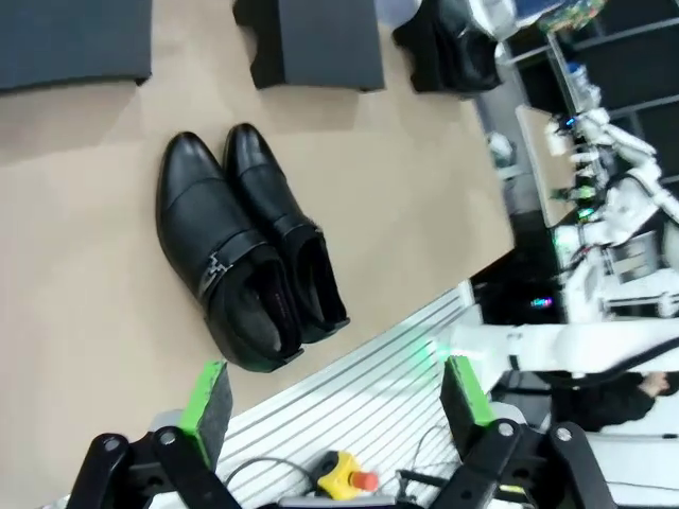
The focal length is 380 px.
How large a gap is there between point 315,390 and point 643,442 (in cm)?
309.7

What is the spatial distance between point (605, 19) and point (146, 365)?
4.696 meters

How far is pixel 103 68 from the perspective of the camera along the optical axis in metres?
0.291

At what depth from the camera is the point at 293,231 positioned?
15.45 inches

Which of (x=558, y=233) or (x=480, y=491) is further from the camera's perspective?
(x=558, y=233)

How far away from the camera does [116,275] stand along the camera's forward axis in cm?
34.8

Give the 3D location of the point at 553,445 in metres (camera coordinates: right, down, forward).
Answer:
(0.057, 0.050, 0.084)

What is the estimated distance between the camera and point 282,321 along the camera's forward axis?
381 mm

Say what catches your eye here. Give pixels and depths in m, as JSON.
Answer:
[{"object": "red stop button", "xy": [354, 483], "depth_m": 0.589}]

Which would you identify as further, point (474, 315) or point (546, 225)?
point (546, 225)

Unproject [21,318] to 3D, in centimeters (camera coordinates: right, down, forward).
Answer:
(-30.2, 5.6, 27.5)

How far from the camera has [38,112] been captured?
0.969 ft

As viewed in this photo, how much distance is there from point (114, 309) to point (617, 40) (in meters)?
4.650

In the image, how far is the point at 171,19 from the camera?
0.408 metres

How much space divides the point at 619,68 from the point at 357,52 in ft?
13.585

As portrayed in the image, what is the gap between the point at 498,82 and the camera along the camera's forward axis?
747mm

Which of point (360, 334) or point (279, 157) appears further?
point (360, 334)

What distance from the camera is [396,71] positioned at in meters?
0.730
